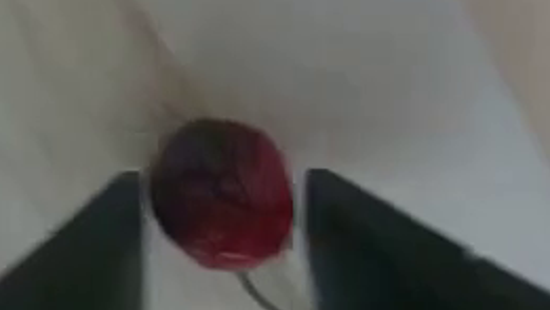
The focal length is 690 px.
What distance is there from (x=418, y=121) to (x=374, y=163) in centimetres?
1.0

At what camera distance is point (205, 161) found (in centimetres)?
10.2

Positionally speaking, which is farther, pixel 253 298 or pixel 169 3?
pixel 253 298

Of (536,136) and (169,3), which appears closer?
(169,3)

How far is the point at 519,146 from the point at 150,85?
6.5 cm

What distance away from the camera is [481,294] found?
0.07 m

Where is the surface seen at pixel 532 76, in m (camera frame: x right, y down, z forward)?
(0.042, -0.013, 0.122)

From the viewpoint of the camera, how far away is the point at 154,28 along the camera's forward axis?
10.5 centimetres

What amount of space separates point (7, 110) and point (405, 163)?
6.8 centimetres

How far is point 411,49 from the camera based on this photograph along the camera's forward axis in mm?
115

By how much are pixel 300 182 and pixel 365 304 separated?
3.7 centimetres

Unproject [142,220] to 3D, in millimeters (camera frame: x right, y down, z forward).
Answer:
(-18, 9, 93)

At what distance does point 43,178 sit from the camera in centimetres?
11.1

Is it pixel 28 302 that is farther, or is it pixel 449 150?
pixel 449 150

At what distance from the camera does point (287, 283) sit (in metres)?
0.13

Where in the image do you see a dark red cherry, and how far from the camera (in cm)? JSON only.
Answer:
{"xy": [220, 195], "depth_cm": 10.0}

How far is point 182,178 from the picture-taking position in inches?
3.99

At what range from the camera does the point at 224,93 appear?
0.367ft
